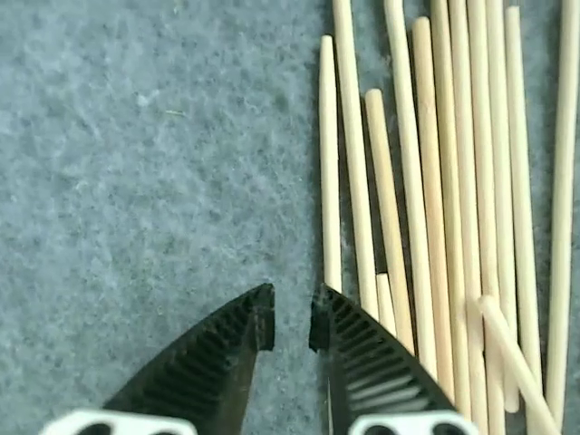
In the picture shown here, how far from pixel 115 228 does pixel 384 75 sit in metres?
0.10

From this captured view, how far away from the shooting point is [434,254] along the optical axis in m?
0.14

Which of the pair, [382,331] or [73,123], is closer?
[382,331]

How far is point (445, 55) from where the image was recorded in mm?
135

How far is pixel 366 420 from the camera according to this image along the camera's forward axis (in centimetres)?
7.7

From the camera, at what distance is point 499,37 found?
13.4 cm

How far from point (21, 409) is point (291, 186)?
0.396ft

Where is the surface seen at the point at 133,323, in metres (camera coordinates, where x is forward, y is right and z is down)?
(0.140, -0.057, 0.036)

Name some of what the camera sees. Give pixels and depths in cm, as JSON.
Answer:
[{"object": "chopsticks", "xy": [417, 180], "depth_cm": 13.7}]

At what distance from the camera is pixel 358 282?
14.3 centimetres

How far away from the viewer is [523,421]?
0.486 ft

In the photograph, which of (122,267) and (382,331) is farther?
(122,267)

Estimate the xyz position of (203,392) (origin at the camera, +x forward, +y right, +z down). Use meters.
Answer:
(0.085, -0.020, 0.036)

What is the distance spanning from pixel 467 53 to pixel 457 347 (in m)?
0.10

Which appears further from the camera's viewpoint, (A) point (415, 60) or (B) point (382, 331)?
(A) point (415, 60)

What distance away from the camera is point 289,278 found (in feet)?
0.46

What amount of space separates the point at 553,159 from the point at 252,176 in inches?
4.12

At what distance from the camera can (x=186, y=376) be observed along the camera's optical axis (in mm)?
88
